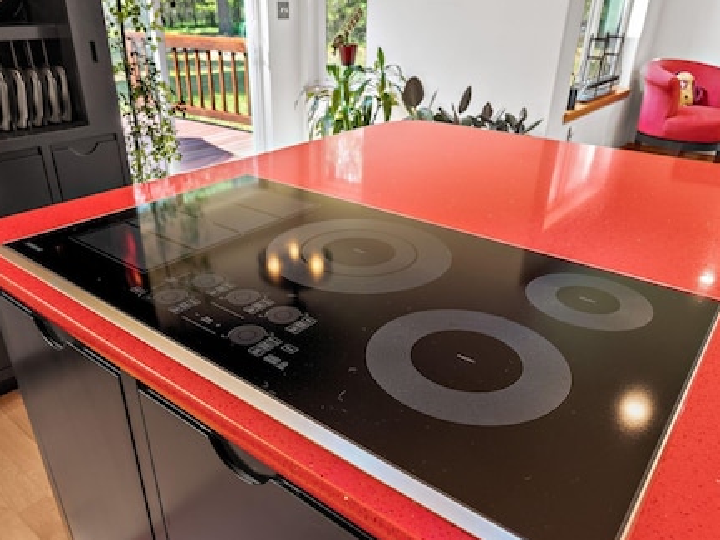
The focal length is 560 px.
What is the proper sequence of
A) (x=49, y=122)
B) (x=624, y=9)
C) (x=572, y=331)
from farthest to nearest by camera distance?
1. (x=624, y=9)
2. (x=49, y=122)
3. (x=572, y=331)

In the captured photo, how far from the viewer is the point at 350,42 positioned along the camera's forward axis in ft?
12.9

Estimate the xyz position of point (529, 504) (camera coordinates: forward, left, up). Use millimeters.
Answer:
(448, -136, -189)

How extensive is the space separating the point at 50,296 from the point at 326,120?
2.85 metres

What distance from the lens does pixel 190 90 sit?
5.23 m

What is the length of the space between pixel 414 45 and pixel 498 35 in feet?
1.79

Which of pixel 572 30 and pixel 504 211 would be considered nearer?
pixel 504 211

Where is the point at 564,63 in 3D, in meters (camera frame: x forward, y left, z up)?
(3.29, -1.15, 1.16)

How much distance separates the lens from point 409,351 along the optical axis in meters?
0.65

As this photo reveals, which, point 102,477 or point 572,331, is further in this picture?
point 102,477

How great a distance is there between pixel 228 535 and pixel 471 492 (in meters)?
0.42

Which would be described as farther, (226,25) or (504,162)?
(226,25)

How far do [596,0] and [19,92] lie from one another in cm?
405

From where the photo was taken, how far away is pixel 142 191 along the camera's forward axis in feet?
3.91

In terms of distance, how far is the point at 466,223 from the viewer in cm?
106

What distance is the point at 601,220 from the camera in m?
1.09

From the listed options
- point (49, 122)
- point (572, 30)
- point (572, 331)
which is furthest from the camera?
point (572, 30)

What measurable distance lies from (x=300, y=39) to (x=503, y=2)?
1.33m

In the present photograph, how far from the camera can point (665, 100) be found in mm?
4349

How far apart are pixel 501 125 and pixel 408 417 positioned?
2906mm

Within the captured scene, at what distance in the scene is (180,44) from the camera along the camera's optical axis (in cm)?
486

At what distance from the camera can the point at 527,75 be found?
10.9 ft

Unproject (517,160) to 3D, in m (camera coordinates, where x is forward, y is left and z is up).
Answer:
(1.45, -0.40, 0.28)
